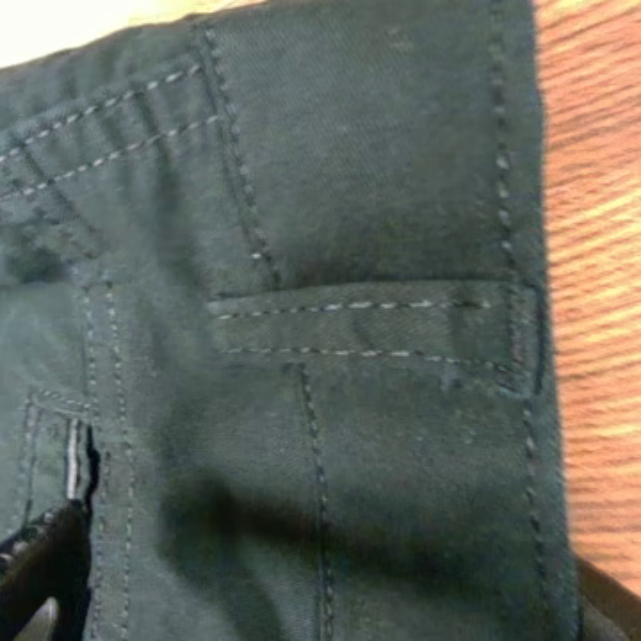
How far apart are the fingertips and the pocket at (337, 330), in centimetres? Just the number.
3.9

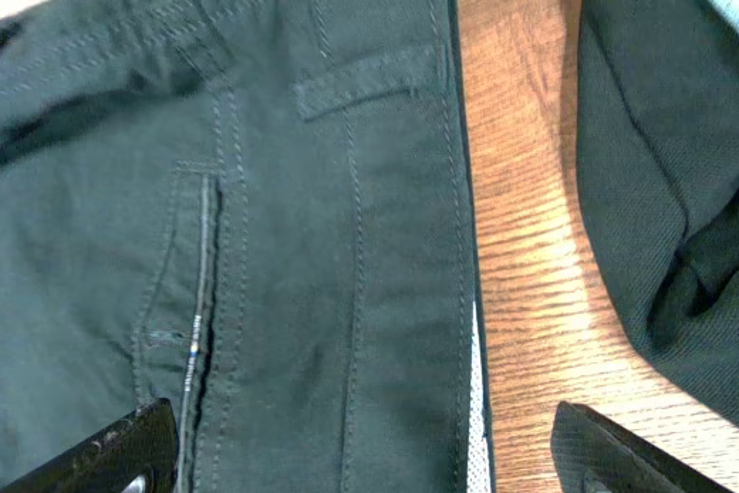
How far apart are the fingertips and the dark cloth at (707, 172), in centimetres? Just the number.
10.4

